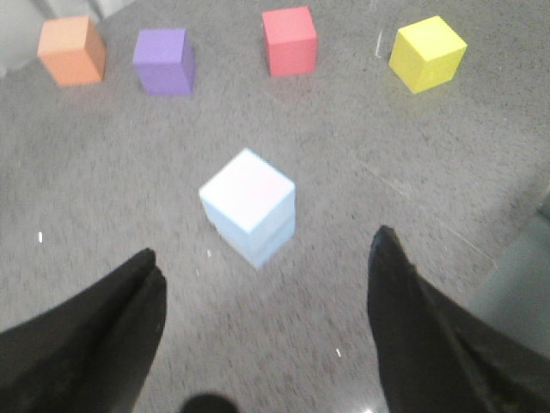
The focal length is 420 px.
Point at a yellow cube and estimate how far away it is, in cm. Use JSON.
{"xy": [428, 49], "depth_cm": 50.9}
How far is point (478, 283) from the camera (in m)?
0.431
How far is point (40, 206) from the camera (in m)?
0.489
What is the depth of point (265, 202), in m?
0.351
